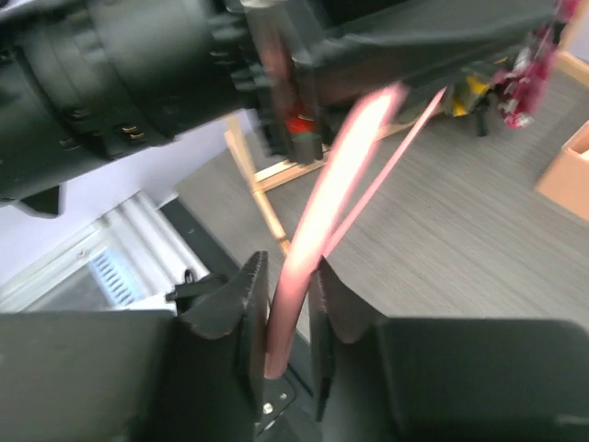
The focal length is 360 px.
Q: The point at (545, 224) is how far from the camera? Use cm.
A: 49.1 cm
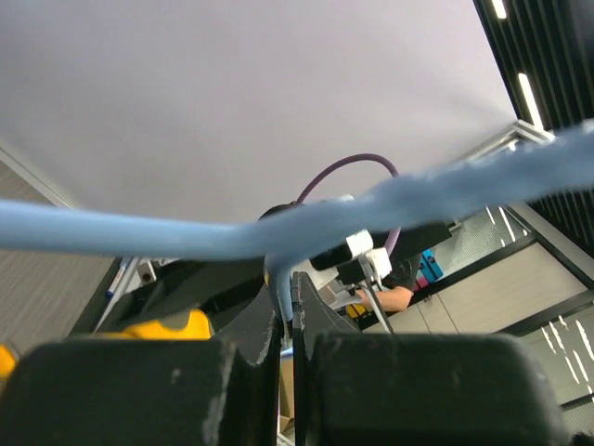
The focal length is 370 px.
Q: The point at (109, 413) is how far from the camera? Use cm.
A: 3.0 cm
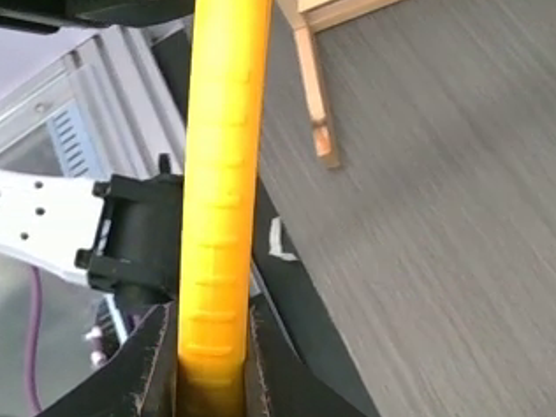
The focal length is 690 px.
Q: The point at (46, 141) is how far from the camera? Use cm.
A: 68.2 cm
